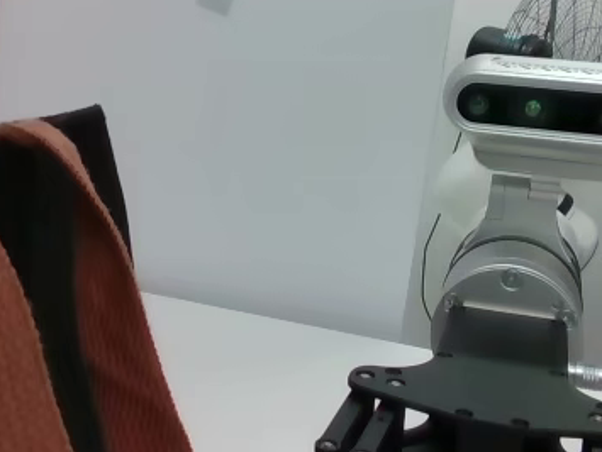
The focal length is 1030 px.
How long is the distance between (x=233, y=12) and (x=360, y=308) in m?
0.277

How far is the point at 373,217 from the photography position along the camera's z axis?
0.886 metres

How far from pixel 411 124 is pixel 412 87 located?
0.103ft

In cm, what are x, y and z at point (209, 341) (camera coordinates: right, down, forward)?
(-7.2, 9.1, 82.2)

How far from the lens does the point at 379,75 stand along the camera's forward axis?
2.829 ft

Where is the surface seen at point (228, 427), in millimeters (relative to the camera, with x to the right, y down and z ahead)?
(-47, 129, 670)

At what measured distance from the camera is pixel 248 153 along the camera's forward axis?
2.912 feet

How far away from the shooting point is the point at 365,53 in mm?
859

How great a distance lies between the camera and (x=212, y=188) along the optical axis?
2.941 ft

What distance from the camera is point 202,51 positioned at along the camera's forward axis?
34.37 inches

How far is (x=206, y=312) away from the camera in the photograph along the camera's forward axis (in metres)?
0.887

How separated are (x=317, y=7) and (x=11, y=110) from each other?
0.283 metres

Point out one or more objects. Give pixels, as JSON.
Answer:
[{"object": "fan", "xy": [563, 16]}]

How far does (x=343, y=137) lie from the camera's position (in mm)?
876

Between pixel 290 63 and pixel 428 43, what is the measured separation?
0.116m
